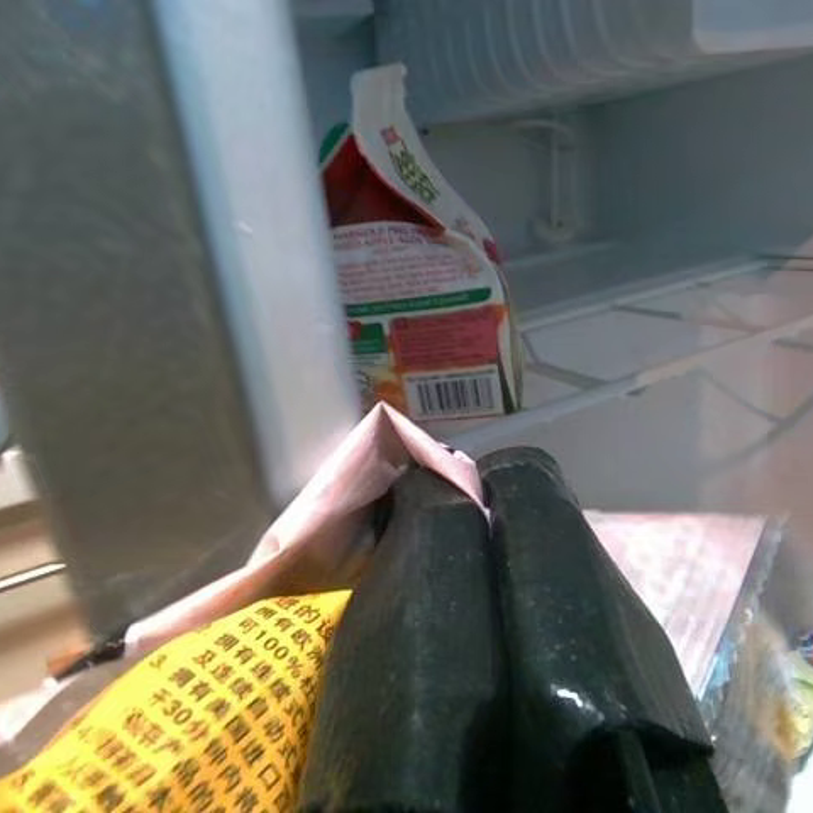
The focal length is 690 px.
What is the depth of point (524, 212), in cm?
46.4
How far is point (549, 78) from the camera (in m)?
0.255
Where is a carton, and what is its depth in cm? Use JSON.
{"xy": [415, 282], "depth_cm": 17.6}
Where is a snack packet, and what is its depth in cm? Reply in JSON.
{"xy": [178, 710], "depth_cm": 6.2}
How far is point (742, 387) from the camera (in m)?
0.404
